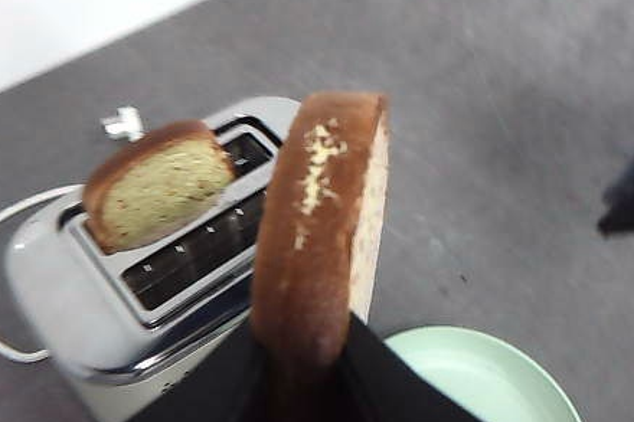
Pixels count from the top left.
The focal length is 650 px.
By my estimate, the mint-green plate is 54.9 centimetres from the camera.
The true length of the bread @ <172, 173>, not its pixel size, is 10.4 centimetres.
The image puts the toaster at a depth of 40.2 centimetres.
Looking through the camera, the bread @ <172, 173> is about 44.2 centimetres away.
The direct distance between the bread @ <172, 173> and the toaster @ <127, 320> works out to 10.2 centimetres.
